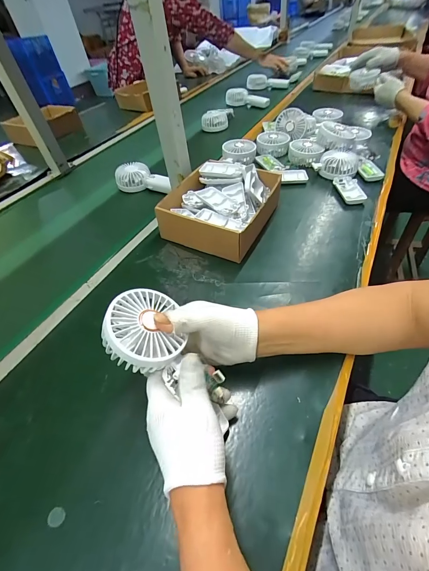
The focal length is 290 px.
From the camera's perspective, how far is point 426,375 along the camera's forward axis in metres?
0.331

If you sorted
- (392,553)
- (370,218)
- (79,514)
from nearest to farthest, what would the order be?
(392,553)
(79,514)
(370,218)

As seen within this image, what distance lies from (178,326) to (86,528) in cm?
21.4

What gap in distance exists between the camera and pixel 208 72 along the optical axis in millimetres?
1506

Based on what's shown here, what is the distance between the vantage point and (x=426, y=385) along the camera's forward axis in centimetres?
32.6

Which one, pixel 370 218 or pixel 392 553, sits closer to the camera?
pixel 392 553

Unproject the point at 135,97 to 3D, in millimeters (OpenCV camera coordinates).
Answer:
(-302, -719, 1087)

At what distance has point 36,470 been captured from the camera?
32.3cm

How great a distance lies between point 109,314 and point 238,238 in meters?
0.250

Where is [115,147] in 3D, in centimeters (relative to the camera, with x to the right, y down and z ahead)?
(-29.9, -41.9, 86.6)

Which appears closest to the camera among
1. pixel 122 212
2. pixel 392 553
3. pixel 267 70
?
pixel 392 553

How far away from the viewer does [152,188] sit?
69.9cm

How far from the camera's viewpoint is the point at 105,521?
29.3 cm

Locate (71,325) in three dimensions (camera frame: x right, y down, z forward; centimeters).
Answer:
(-21.2, 5.9, 43.5)

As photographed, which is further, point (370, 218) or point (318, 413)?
point (370, 218)

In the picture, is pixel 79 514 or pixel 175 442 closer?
pixel 175 442

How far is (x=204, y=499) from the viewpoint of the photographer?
0.235m

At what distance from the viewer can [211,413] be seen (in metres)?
0.271

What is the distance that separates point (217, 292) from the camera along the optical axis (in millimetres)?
465

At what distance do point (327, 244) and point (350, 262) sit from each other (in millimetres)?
55

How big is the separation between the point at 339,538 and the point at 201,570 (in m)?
0.186

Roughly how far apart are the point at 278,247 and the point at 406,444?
0.347 metres

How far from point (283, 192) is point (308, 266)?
0.231 m
